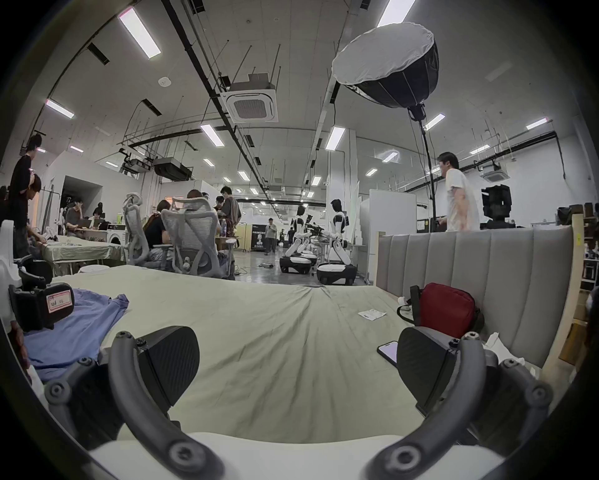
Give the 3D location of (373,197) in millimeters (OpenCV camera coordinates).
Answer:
(1370, -790, 3057)

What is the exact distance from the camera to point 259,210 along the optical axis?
7761 mm

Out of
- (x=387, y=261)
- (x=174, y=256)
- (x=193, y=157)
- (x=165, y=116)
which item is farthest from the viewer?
(x=193, y=157)

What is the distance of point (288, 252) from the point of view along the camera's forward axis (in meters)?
4.039

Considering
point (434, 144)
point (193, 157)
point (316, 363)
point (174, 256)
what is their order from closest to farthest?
point (316, 363)
point (174, 256)
point (434, 144)
point (193, 157)

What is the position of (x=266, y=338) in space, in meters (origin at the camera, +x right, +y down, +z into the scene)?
(-0.097, 0.283, 0.458)

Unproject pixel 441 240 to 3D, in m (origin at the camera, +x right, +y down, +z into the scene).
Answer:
(0.584, 0.001, 0.579)

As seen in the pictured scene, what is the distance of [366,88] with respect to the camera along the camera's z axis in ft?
2.602

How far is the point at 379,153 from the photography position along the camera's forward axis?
610.7 cm

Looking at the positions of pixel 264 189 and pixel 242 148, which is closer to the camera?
pixel 242 148

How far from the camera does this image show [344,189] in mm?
5806

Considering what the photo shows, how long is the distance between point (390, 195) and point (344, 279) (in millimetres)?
1788

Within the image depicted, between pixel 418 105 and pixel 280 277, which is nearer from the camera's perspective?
pixel 418 105

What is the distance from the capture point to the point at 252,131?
5.746 m

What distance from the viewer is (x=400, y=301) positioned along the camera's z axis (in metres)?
0.717

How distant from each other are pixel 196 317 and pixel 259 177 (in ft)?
26.479

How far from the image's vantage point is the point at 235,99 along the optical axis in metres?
2.448

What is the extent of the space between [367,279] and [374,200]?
1.471 metres

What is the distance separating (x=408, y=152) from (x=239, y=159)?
718.8 centimetres

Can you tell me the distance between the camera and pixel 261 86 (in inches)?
90.65

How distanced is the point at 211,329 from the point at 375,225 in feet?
10.238

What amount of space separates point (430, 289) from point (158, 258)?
2.190 meters
